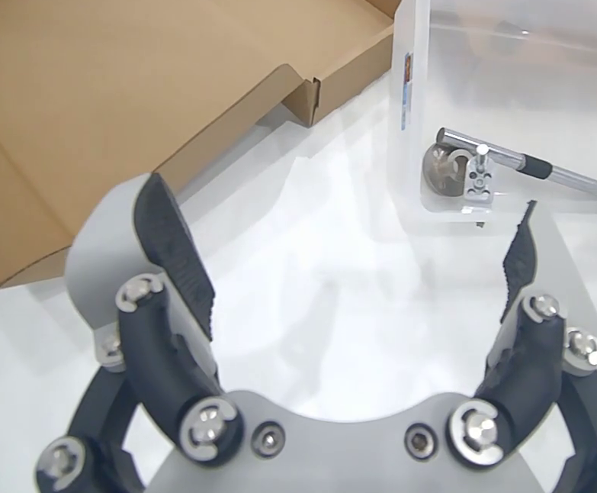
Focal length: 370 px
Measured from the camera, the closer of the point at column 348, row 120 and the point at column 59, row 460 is the point at column 59, row 460.
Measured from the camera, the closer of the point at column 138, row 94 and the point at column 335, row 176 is the point at column 138, row 94.
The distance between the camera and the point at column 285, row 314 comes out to 29 cm.
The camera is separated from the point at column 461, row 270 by 31 cm.
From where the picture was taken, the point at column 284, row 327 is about 29 cm away.
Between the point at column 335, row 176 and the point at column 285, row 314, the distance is 13 cm.
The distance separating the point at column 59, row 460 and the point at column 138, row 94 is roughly 27 cm.
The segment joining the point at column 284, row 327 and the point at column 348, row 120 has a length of 21 cm.
